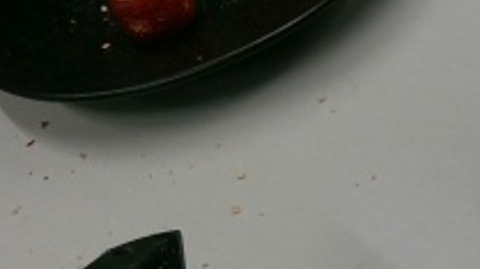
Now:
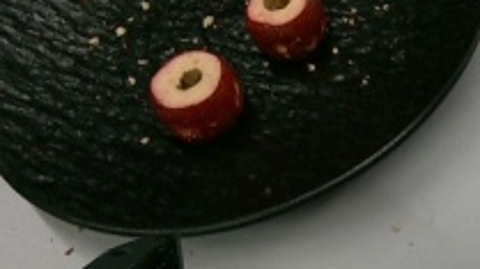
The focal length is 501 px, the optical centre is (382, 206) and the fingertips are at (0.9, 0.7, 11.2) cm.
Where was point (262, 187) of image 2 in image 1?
[196, 58]
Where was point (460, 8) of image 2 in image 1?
out of view
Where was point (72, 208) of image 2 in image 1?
[29, 83]
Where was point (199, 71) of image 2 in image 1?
out of view
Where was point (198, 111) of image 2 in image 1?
[146, 3]
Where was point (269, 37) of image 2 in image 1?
out of view
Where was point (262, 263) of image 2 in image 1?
[199, 137]
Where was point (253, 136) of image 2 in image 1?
[199, 34]
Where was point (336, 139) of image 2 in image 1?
[269, 23]
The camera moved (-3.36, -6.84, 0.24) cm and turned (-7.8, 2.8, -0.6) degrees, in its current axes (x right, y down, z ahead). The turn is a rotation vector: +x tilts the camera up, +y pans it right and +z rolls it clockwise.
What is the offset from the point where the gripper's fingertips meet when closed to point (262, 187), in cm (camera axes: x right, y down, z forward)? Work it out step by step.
Same point in image 1: (196, 58)
Lens distortion: small
With the camera's turn undone = (196, 58) rotated by (7.8, -2.8, 0.6) degrees = (159, -26)
Parallax in y = -26 - 187 = -213 px
Pixels from centre = -26 - 206 = -232 px
Depth = (focal length * move down - pixels from centre * move ahead) / parallax = (501 * (-6.84) - (-232) * 0.24) / (-213) = (-3426.84 - (-55.68)) / (-213) = -3371.16 / (-213) = 15.8 cm
Right of the camera = (x - centre x) * depth / focal length = (262 - 382) * 15.8 / 501 = -3.8 cm
Down from the camera = (y - centre y) * depth / focal length = (187 - 206) * 15.8 / 501 = -0.6 cm
From the fingertips = (right, down, depth) - fingertips = (-3.8, -0.6, 15.8) - (0.9, 0.7, 11.2) = (-4.7, -1.3, 4.6) cm
Between the fingers? no
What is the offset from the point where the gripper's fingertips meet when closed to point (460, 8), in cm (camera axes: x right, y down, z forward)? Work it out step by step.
Same point in image 1: out of view, so can't triangulate
Depth: about 17.7 cm
Right of the camera = (x - centre x) * depth / focal length = (460 - 382) * 17.7 / 501 = 2.8 cm
Down from the camera = (y - centre y) * depth / focal length = (8 - 206) * 17.7 / 501 = -7.0 cm
From the fingertips = (right, down, depth) - fingertips = (2.8, -7.0, 17.7) - (0.9, 0.7, 11.2) = (1.9, -7.7, 6.5) cm
Between the fingers? no
